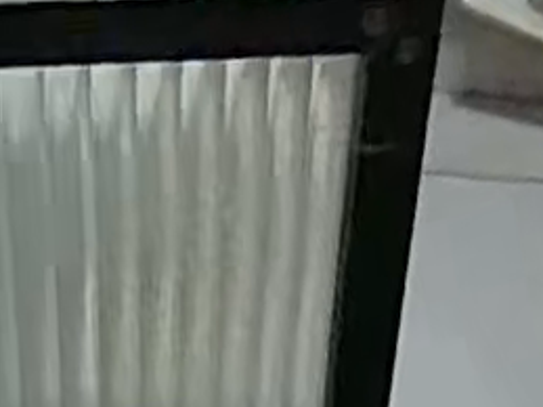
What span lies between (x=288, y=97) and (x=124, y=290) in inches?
5.55

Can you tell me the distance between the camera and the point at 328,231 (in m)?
0.436

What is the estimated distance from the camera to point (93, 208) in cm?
47.5

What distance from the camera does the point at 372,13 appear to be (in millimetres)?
374

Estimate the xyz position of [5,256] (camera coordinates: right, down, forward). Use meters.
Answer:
(-0.084, 0.017, 0.473)

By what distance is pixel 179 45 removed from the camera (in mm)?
368

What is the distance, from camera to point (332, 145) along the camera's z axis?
0.407 m

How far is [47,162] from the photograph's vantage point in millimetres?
446

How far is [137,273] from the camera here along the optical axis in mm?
510

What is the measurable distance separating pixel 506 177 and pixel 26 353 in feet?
3.519

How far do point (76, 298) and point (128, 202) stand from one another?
46 millimetres

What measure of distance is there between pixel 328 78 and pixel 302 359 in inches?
4.85

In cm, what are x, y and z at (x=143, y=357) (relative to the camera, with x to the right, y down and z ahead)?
(-4.6, 5.6, 54.0)

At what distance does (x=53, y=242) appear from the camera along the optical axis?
479 mm

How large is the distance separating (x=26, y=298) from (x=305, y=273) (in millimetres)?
100

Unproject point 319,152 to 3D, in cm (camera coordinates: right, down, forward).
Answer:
(1.4, -1.4, 41.1)

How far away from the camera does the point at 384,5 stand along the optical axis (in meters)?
0.374

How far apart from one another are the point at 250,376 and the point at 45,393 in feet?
0.262
